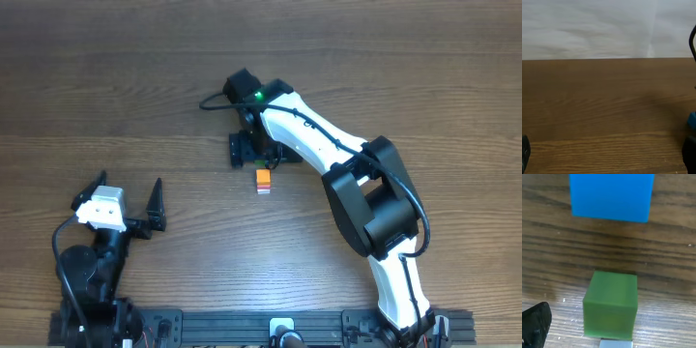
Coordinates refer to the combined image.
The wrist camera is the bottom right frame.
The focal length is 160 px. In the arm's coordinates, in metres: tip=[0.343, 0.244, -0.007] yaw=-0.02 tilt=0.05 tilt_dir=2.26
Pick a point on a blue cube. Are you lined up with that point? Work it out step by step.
Blue cube: pixel (612, 196)
Spot straight below the gripper: (626, 311)
Gap right in the picture ≈ -0.004 m
Gap up in the picture ≈ 0.068 m
Picture right, in the arm's axes = (cos(yaw), sin(yaw)) = (cos(-0.02), sin(-0.02)) = (1.000, -0.020)
Picture up, in the arm's axes = (-sin(yaw), cos(yaw)) = (0.020, 1.000)
Move = gap right * picture right + gap up * picture up = -0.004 * (1.000, -0.020) + 0.068 * (0.020, 1.000) = (-0.003, 0.068) m
New position = tip + move = (0.343, 0.244) + (-0.003, 0.068) = (0.340, 0.312) m
Length of the move = sqrt((-0.003)^2 + 0.068^2) = 0.068 m
Lined up (within 0.02 m)? 0.068 >= 0.02, so no
